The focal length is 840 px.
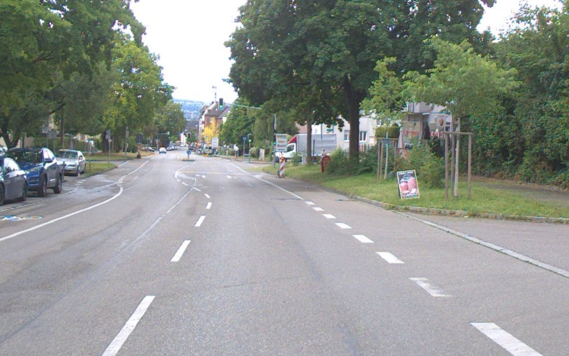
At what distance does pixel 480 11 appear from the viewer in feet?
146

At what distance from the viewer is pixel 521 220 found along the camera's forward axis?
19665 millimetres

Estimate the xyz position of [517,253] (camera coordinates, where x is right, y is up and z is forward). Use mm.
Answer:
(3728, -1143, 13462)

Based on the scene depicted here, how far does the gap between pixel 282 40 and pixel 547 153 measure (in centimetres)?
1627

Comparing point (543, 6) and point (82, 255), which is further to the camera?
point (543, 6)

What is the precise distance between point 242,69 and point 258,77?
2.15 meters

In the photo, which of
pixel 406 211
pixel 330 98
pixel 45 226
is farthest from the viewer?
pixel 330 98

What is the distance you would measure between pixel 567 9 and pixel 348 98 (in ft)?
65.6

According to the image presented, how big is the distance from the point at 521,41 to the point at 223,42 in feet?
59.6

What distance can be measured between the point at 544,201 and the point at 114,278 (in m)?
15.2

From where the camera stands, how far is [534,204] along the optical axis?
866 inches

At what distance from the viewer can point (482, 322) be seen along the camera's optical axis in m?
8.02

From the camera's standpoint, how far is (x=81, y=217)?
20314mm

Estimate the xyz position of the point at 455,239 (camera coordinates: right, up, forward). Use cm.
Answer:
(323, -111, 1592)

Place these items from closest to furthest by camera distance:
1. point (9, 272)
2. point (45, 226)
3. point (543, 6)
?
point (9, 272), point (45, 226), point (543, 6)

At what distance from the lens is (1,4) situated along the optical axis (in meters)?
27.4

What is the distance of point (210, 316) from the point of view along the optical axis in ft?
27.6

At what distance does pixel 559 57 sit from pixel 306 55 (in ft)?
52.5

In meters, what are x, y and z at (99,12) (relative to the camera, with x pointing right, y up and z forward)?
(-6.94, 5.94, 31.42)

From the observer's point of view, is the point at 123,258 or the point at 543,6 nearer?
the point at 123,258

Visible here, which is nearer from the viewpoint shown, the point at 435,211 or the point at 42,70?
the point at 435,211

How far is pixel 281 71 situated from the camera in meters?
46.1

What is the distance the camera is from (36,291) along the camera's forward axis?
9.65m
